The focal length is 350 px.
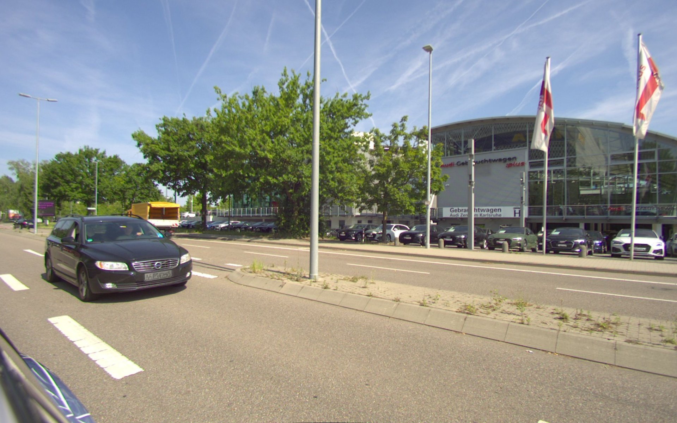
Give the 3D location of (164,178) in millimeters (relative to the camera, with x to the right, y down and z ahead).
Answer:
(-17366, -3236, 36282)

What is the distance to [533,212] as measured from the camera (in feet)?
110

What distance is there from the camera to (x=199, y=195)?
111 ft

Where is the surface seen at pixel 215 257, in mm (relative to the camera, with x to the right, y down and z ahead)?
(-4395, 1716, 13103)

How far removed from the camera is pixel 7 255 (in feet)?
45.5

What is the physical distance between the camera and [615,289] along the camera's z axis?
7.81m

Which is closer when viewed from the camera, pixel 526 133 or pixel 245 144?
pixel 245 144

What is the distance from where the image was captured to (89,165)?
2437 inches

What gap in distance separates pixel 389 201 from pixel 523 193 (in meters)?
14.3

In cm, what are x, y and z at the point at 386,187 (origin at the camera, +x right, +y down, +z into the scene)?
(313, -130, 2076)

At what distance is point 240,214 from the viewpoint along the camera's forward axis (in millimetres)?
60266

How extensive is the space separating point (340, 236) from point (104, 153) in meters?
59.4

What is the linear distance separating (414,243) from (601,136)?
2279cm

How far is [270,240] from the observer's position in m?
24.8

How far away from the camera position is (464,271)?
34.6 ft

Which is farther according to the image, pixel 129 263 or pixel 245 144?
pixel 245 144

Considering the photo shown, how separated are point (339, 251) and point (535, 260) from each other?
892 cm

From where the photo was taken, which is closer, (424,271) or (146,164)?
(424,271)

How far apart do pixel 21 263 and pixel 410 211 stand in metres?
17.2

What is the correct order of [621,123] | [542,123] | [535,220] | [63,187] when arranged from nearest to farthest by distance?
1. [542,123]
2. [621,123]
3. [535,220]
4. [63,187]

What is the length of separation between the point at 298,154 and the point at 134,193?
112 feet

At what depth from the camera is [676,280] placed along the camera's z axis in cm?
963

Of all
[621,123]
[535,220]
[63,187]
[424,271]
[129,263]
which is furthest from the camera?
[63,187]
